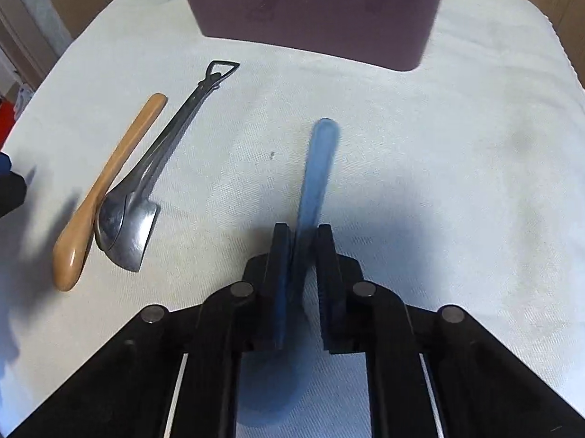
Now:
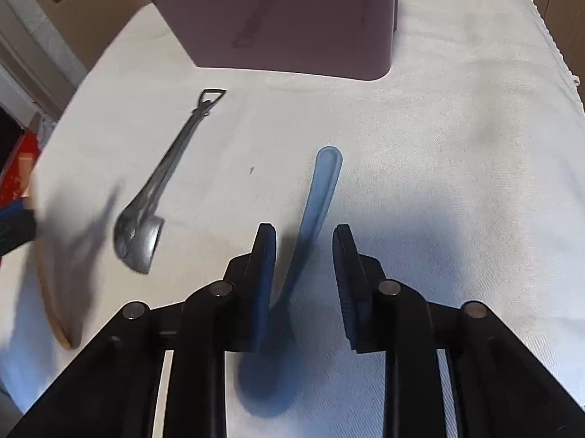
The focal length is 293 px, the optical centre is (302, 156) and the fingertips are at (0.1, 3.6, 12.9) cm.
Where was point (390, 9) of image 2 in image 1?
out of view
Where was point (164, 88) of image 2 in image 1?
[162, 58]
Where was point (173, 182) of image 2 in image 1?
[172, 162]
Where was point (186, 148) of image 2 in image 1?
[190, 124]
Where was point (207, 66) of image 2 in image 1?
[216, 36]
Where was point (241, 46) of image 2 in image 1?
[259, 18]
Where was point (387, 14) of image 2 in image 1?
[434, 4]
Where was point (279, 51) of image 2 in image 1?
[306, 27]
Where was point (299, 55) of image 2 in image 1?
[325, 35]
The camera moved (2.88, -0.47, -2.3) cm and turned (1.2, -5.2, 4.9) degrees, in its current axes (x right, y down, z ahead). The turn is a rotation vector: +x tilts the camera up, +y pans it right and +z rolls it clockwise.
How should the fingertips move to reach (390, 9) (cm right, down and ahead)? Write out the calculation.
In image 1: out of view, so can't triangulate
Depth by eye ≈ 15.3 cm
Right of the camera ≈ 5.2 cm
Down from the camera ≈ -8.8 cm
From the fingertips = (right, down, depth) − fingertips = (5.2, -8.8, 15.3) − (0.1, 3.6, 12.9) = (5.1, -12.4, 2.4) cm
Between the fingers? no
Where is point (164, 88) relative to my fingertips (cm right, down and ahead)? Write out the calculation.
In image 1: (162, 58)
Lens distortion: noticeable, but triangulation still works here
Without the rotation = (162, 58) rotated by (-1.2, 5.2, -4.9) degrees = (187, 79)
Shift in x = 187 − 164 = 23 px
Pixels from centre = 187 − 302 = -115 px
Depth = (focal length × move right − pixels from centre × move ahead) / shift = (293 × 2.88 − (-115) × (-2.3)) / 23 = (843.84 − 264.5) / 23 = 579.34 / 23 = 25.2 cm
Right of the camera ≈ -13.2 cm
Down from the camera ≈ -6.5 cm
From the fingertips = (right, down, depth) − fingertips = (-13.2, -6.5, 25.2) − (0.1, 3.6, 12.9) = (-13.3, -10.1, 12.3) cm
Between the fingers? no
